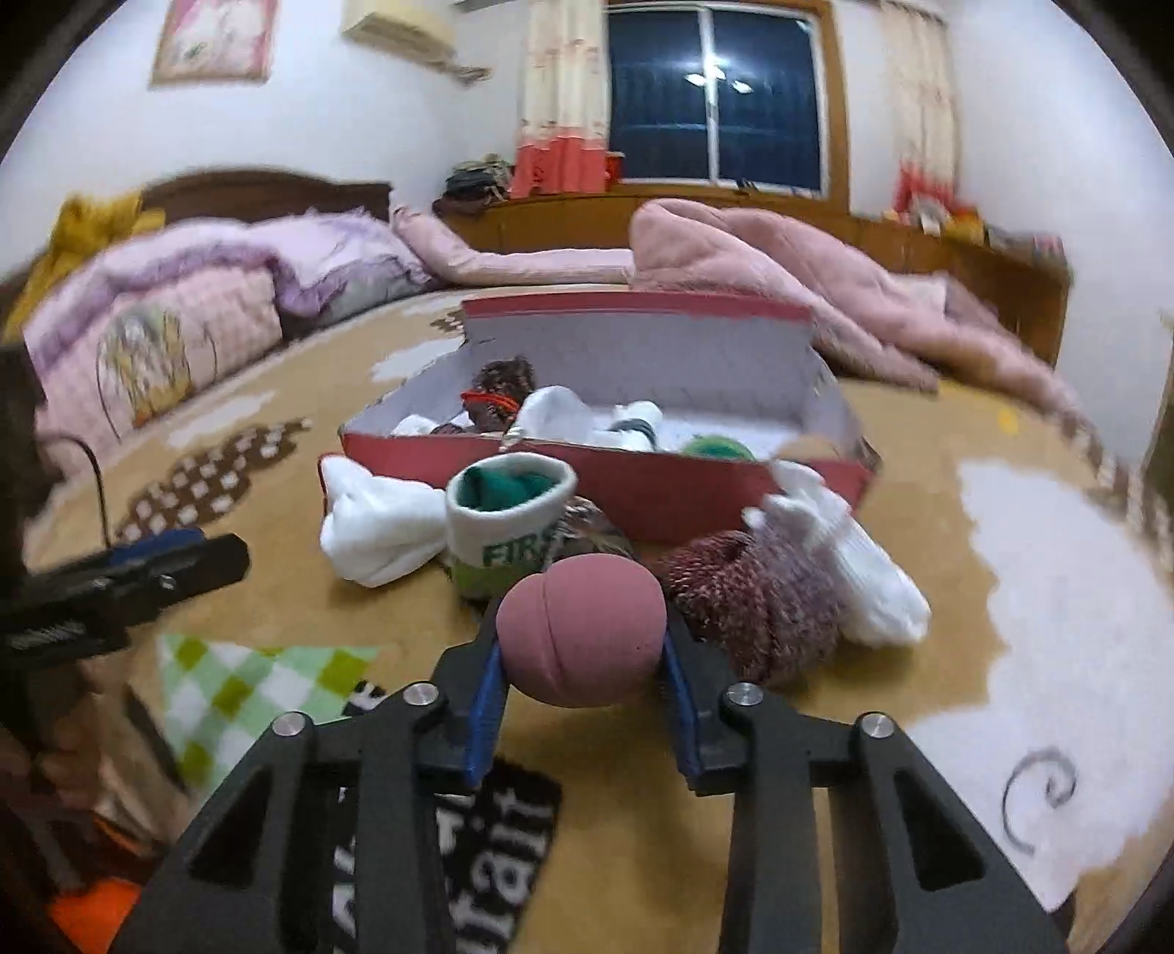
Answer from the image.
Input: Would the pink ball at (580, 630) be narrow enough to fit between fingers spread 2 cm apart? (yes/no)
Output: no
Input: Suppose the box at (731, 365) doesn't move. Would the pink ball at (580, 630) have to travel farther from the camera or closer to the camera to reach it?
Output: farther
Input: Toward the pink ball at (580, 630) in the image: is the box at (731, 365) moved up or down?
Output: down
